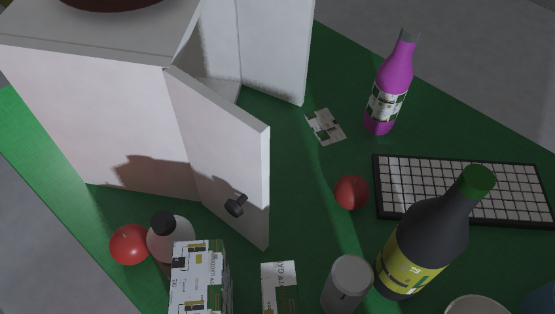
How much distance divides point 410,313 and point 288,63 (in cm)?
46.6

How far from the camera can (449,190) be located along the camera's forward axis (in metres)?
0.41

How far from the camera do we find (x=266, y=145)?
1.333 ft

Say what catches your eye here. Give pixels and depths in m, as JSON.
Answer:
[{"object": "card", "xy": [324, 127], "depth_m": 0.787}, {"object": "can", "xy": [346, 284], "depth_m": 0.480}, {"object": "bottle", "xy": [392, 82], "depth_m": 0.665}]

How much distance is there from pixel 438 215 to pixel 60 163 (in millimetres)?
647

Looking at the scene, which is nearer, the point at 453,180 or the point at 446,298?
the point at 446,298

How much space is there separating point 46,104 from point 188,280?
30.4 cm

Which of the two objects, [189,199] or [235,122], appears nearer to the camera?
[235,122]

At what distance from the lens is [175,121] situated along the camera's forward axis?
0.51 m

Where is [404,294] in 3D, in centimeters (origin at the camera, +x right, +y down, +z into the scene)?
(18.3, 19.8, 56.9)

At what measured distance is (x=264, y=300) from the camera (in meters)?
0.42

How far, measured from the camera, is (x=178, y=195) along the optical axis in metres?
0.68

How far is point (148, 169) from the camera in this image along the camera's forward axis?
625 millimetres

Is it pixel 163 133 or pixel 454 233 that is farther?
pixel 163 133

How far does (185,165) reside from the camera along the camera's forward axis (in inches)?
23.39

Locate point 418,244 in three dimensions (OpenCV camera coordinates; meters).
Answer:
(0.160, 0.100, 0.451)

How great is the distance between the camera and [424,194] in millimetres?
690

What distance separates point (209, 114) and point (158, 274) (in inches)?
12.57
